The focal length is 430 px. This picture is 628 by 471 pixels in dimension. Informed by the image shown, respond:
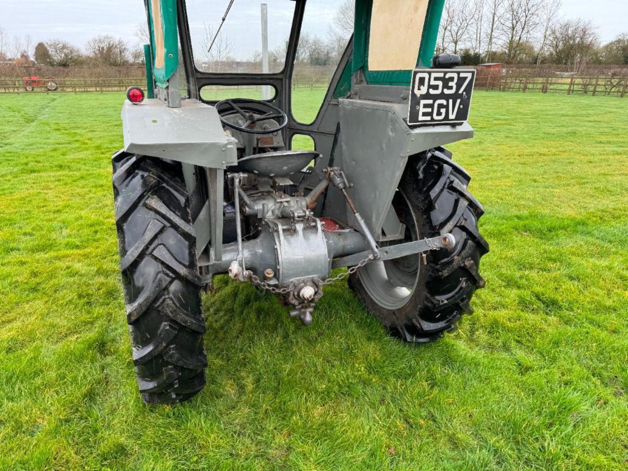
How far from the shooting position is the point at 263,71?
11.5 feet

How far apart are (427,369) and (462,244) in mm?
799

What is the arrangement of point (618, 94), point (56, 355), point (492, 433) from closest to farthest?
point (492, 433), point (56, 355), point (618, 94)

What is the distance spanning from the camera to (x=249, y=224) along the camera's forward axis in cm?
287

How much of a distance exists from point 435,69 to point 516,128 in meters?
12.2

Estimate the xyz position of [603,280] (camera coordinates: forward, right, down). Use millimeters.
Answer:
(3744, 2491, 390)

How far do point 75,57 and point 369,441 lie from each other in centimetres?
4569

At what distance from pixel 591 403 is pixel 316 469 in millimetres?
1568

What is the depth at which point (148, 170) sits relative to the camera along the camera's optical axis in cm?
204

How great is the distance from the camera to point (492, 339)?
2.97 metres

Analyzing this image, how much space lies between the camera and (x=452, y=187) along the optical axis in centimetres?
240

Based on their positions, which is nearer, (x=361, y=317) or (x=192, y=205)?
(x=192, y=205)

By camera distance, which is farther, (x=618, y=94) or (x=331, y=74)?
(x=618, y=94)

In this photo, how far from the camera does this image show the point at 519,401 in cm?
238

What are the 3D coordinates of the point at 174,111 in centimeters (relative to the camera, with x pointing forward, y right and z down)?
(210, -68, -60)

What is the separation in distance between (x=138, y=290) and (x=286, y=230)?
84 cm

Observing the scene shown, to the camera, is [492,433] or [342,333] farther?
[342,333]

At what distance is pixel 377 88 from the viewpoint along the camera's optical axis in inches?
93.9

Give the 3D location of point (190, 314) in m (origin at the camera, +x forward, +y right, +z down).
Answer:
(1.96, -0.56, 0.36)

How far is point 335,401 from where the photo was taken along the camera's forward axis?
93.5 inches

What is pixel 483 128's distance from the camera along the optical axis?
41.7ft

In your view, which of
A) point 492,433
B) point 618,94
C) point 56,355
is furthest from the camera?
point 618,94

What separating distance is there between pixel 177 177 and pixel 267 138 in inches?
48.1
